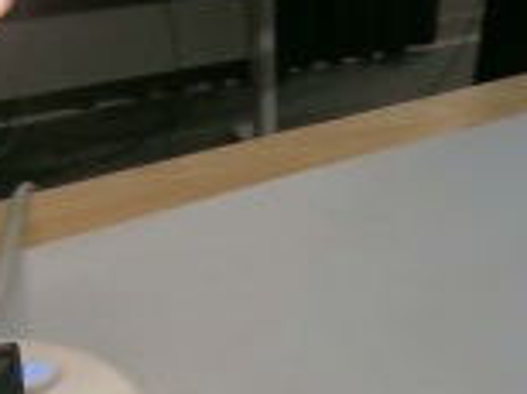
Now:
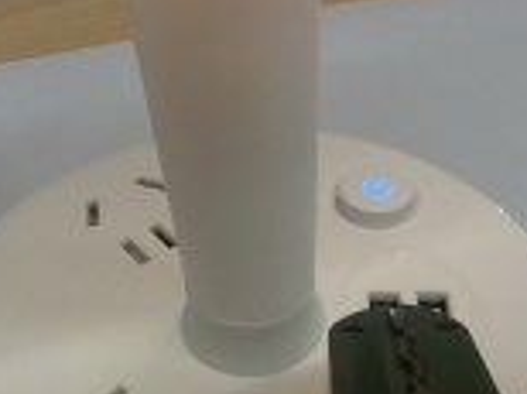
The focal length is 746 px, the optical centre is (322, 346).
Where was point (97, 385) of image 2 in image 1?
out of view
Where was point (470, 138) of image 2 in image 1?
[144, 326]
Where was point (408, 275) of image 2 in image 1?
out of view
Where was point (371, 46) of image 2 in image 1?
[79, 268]
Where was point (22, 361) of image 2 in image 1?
out of view
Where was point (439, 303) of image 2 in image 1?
out of view
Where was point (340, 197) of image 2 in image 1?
hidden
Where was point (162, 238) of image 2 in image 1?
out of view
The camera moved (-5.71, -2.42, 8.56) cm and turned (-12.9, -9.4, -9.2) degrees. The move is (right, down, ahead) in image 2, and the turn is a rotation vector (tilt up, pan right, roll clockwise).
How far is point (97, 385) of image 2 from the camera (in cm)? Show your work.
Same point in image 1: out of view, so can't triangulate
Estimated depth ≈ 12.1 cm
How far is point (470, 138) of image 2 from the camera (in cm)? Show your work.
Same point in image 1: (144, 326)
Lens distortion: small
Corrected for the turn = (144, 326) rotated by (12.9, 9.4, 9.2) degrees = (285, 138)
Shift in x = 285 − 470 = -185 px
Pixels from centre = 285 − 322 = -37 px
Depth = (focal length × move right − pixels from centre × move ahead) / shift = (746 × (-5.71) − (-37) × 8.56) / (-185) = (-4259.66 − (-316.72)) / (-185) = -3942.94 / (-185) = 21.3 cm
